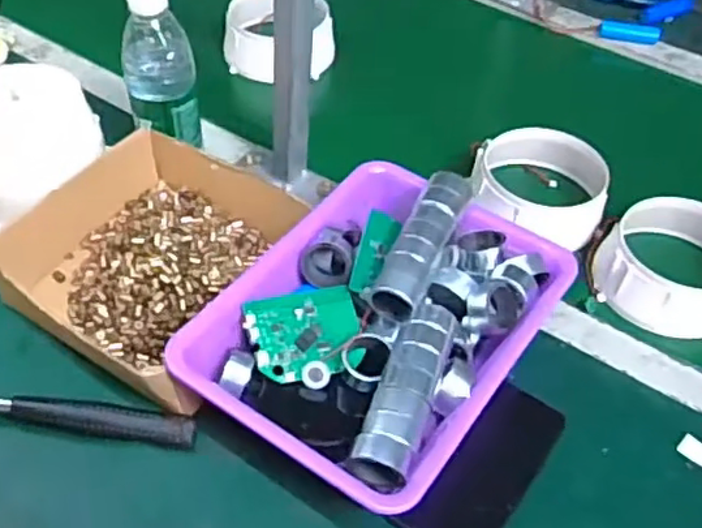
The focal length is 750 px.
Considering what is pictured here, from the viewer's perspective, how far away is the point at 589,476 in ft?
1.778

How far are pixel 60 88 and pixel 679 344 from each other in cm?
58.2

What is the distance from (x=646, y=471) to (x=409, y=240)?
0.243 m

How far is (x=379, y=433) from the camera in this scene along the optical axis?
1.532 ft

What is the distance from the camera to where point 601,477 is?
0.541 metres

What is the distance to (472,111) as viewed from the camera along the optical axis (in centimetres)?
105.1

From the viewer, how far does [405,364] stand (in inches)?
19.61

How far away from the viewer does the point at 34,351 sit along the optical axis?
0.591 meters

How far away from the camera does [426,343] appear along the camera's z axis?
1.678ft

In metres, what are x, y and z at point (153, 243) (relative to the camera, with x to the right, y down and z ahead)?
(-0.168, -0.015, 0.630)

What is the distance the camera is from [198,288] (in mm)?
614

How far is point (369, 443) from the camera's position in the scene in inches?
18.20

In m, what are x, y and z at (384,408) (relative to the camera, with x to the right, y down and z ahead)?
(0.021, 0.094, 0.474)

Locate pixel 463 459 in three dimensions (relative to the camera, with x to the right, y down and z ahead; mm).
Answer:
(84, 151, 566)

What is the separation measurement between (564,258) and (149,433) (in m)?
0.344
